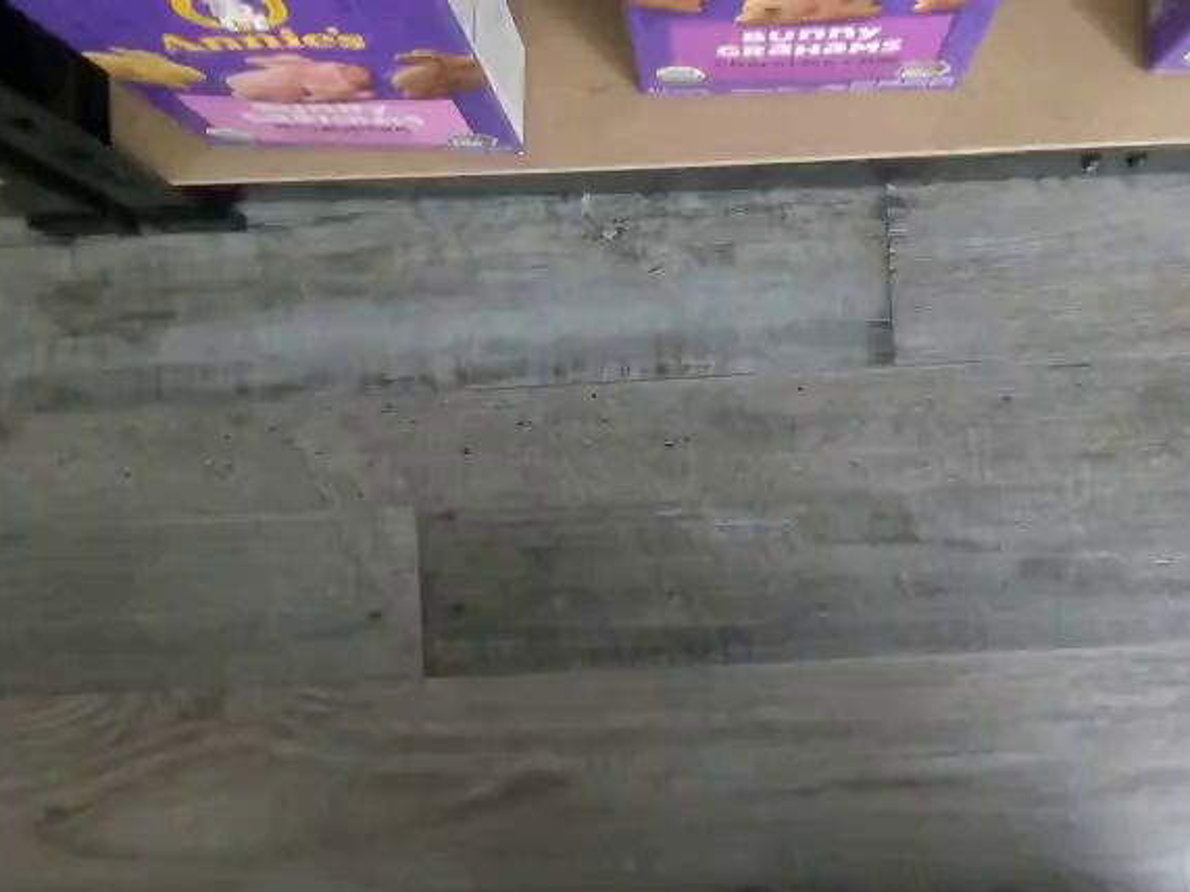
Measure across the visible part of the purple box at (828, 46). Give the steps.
Real span ~ 13.6 cm
Edge pixels: (634, 46), (978, 46)
Span in the image = 978 - 634 = 344 px
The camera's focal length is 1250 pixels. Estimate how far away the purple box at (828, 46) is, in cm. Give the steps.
Distance from the camera = focal length * real span / span in the image = 1250 * 13.6 / 344 = 49.4 cm
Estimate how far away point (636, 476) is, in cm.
62.4
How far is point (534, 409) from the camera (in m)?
0.628
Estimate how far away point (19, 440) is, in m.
0.641
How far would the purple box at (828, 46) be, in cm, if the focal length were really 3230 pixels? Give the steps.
Distance from the camera = focal length * real span / span in the image = 3230 * 13.6 / 344 = 127.7 cm
